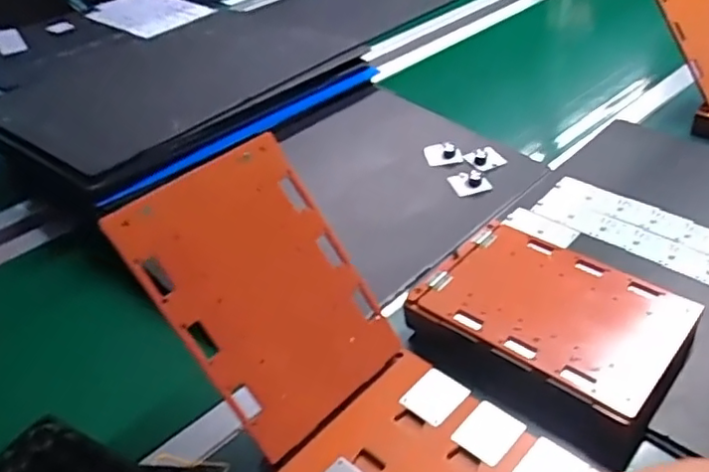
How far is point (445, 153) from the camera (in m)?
0.906
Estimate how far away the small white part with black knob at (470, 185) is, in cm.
86.9
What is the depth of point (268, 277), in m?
0.538
